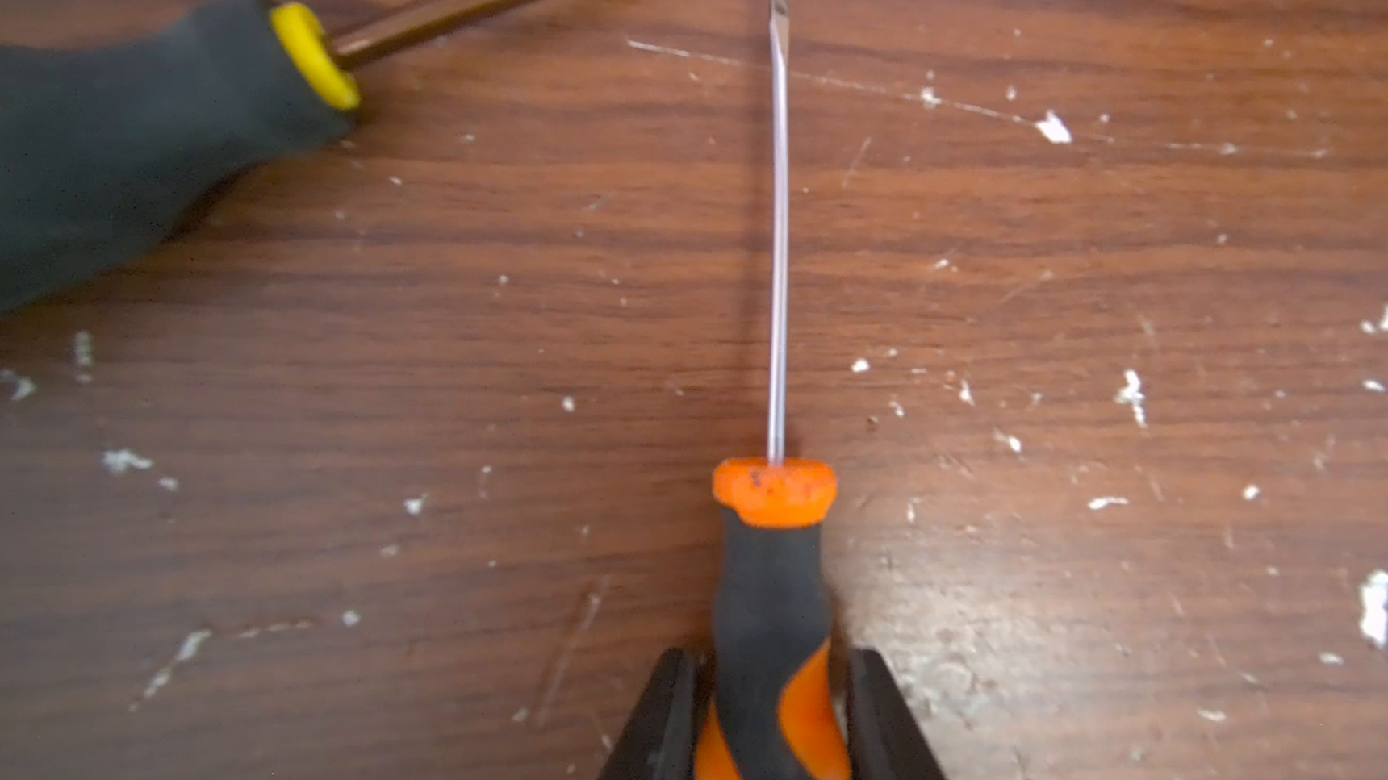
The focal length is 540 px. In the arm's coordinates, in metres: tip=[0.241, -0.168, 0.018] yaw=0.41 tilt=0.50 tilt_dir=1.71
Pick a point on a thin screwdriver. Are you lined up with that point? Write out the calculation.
Thin screwdriver: pixel (773, 743)
Where the gripper would land: (767, 658)
Gap right in the image ≈ -0.003 m
Gap up in the image ≈ 0.003 m
Image right, in the arm's axes = (cos(yaw), sin(yaw)) = (cos(0.41), sin(0.41)) = (0.917, 0.399)
Image up, in the arm's axes = (-sin(yaw), cos(yaw)) = (-0.399, 0.917)
Move = gap right × image right + gap up × image up = -0.003 × (0.917, 0.399) + 0.003 × (-0.399, 0.917) = (-0.004, 0.002) m
Target = tip + move = (0.241, -0.168) + (-0.004, 0.002) = (0.237, -0.166) m
Distance to move = √((-0.004)² + 0.002²) = 0.004 m
Lined up (within 0.02 m)? 0.004 < 0.02, so yes
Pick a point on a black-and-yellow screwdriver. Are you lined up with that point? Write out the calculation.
Black-and-yellow screwdriver: pixel (122, 127)
Where the gripper would land: (767, 658)
Gap right in the image ≈ -0.086 m
Gap up in the image ≈ 0.078 m
Image right, in the arm's axes = (cos(yaw), sin(yaw)) = (cos(0.41), sin(0.41)) = (0.917, 0.399)
Image up, in the arm's axes = (-sin(yaw), cos(yaw)) = (-0.399, 0.917)
Move = gap right × image right + gap up × image up = -0.086 × (0.917, 0.399) + 0.078 × (-0.399, 0.917) = (-0.110, 0.037) m
Target = tip + move = (0.241, -0.168) + (-0.110, 0.037) = (0.131, -0.131) m
Distance to move = √((-0.110)² + 0.037²) = 0.116 m
Lined up (within 0.02 m)? 0.116 ≥ 0.02, so no
